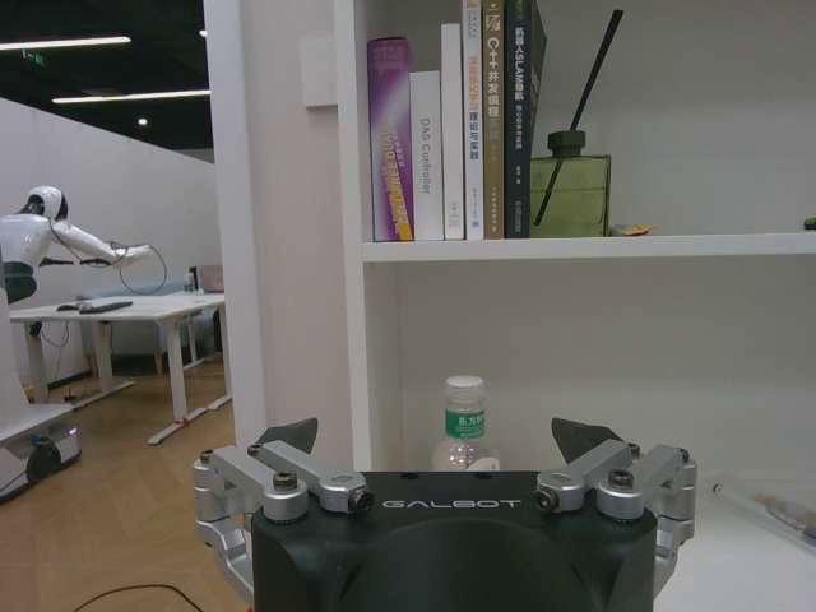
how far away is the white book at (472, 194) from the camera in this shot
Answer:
about 50.4 centimeters
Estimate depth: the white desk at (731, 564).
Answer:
about 52.4 centimeters
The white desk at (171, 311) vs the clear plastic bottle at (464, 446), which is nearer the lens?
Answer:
the clear plastic bottle
